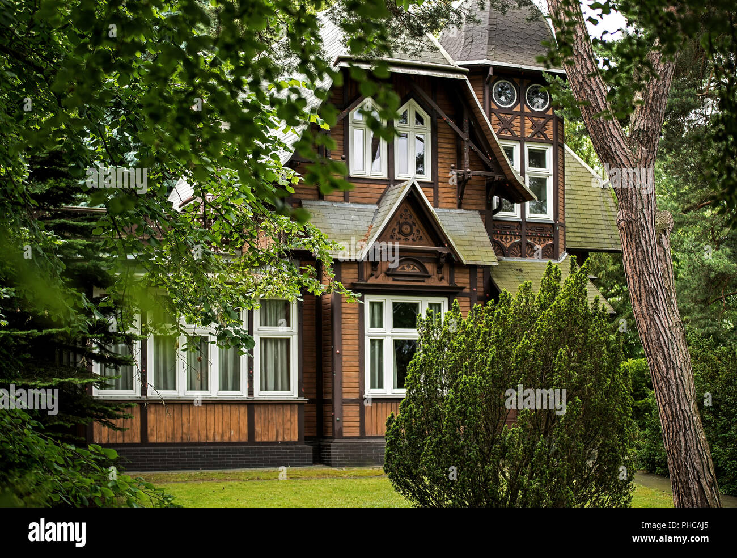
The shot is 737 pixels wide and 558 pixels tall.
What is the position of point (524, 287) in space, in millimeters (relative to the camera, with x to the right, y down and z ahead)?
(1797, 95, 9812)

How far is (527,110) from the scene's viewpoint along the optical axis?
21547 mm

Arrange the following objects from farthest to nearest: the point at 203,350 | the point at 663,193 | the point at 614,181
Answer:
the point at 663,193
the point at 203,350
the point at 614,181

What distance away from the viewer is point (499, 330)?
30.8ft

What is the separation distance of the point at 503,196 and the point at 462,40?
4.56 meters

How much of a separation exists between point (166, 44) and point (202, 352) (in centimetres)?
1437

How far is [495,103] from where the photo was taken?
69.9 ft

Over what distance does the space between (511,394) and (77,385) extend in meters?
6.78

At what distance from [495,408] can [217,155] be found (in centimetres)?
639

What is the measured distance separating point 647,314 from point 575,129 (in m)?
20.6

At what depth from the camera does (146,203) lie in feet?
21.0

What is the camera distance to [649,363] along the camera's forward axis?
35.3ft

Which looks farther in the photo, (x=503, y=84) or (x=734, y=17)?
(x=503, y=84)

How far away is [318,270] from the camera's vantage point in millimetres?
17469

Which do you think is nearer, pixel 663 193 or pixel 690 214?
pixel 690 214

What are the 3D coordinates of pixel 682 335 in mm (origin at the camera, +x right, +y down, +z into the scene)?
(3950, 710, 10695)

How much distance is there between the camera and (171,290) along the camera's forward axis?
23.9 feet

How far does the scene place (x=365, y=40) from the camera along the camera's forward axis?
10.1 feet

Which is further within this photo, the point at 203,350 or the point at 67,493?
the point at 203,350

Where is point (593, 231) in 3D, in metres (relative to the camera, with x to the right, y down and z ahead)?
(6.00, -1.26, 22.64)

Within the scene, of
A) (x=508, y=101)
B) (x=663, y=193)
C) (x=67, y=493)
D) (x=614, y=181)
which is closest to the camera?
(x=67, y=493)
